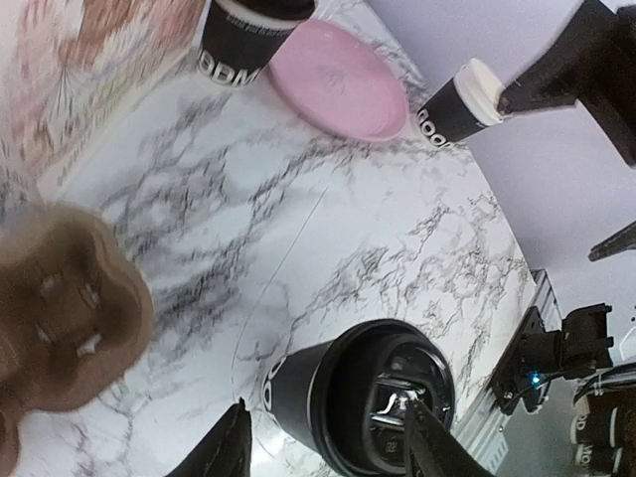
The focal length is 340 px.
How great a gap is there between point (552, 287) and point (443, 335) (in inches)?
15.41

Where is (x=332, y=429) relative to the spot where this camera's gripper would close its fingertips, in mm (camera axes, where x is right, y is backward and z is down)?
(3, -38, 27)

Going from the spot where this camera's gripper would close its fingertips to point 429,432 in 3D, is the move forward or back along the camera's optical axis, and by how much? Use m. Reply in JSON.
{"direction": "back", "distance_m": 0.021}

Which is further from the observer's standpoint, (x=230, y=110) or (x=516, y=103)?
(x=230, y=110)

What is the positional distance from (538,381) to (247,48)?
1.768 feet

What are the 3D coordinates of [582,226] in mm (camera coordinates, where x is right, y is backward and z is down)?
(462, -477, -34)

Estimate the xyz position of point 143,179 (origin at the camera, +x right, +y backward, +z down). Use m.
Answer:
(-0.138, -0.228, -0.050)

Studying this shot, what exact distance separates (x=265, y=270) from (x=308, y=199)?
3.23 inches

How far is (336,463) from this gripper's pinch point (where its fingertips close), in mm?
56

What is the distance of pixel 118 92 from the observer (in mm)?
193

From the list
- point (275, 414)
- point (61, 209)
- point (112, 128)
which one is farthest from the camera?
point (112, 128)

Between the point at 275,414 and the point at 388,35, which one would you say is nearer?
the point at 275,414

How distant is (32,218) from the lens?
142 millimetres

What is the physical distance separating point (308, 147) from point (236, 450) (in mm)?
291

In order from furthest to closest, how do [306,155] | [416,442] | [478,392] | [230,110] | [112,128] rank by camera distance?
[478,392] → [306,155] → [230,110] → [112,128] → [416,442]

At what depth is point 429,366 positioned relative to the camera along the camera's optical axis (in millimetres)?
158

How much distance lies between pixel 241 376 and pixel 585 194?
23.18 inches

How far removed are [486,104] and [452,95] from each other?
0.151 feet

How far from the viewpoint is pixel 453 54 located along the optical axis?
0.527 m

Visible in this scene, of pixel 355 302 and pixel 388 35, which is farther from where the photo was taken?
pixel 388 35

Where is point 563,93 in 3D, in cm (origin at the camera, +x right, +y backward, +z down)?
(12.7, -13.4, -8.0)

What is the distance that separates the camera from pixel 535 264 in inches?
22.54

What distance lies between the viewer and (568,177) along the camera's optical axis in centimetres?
46.7

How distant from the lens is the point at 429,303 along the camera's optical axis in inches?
13.72

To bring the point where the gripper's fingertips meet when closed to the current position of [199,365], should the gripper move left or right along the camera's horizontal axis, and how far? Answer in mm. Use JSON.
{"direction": "left", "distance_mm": 87}

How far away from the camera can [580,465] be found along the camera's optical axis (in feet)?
1.525

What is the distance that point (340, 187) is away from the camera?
330mm
